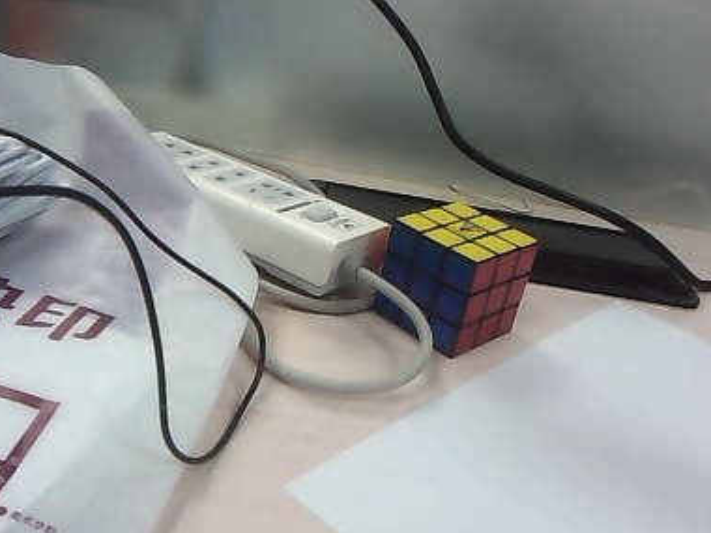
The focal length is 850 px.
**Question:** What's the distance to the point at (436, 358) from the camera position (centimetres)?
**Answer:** 45.1 centimetres, roughly.

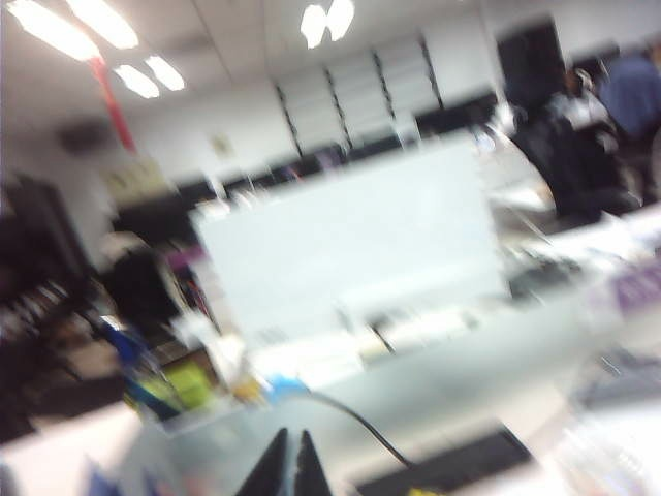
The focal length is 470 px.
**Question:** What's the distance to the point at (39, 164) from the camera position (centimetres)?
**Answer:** 581.0 centimetres, roughly.

